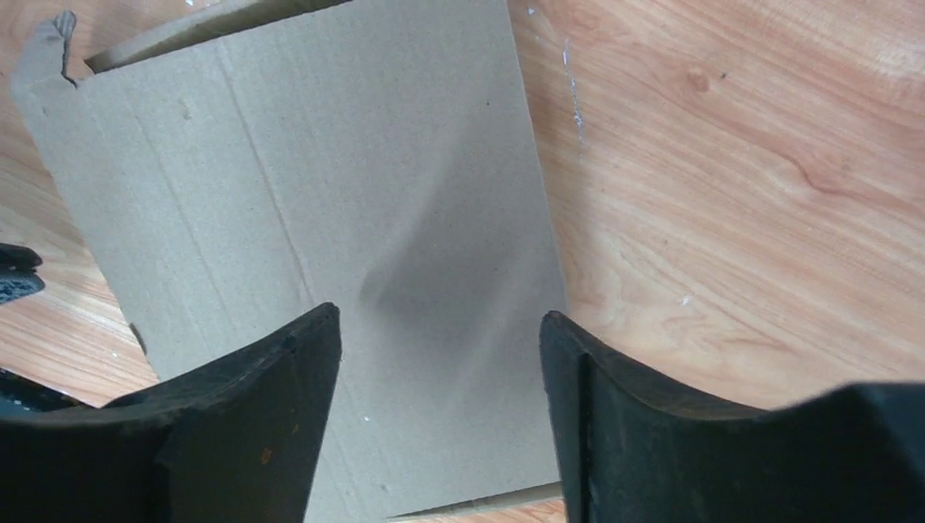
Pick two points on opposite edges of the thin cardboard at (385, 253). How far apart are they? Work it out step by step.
Physical size ≈ 15.8 cm
Edge pixels: (106, 276), (553, 240)
Size in the image = √((553 − 106)² + (276 − 240)²) = 448 px
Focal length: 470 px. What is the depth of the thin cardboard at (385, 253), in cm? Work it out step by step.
Depth = focal length × physical size / size in the image = 470 × 15.8 / 448 = 16.6 cm
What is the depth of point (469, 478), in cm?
19.0
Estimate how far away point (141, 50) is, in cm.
14.8
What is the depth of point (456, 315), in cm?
16.7
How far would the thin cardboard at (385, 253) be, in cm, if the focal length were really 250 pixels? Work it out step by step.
Depth = focal length × physical size / size in the image = 250 × 15.8 / 448 = 8.8 cm
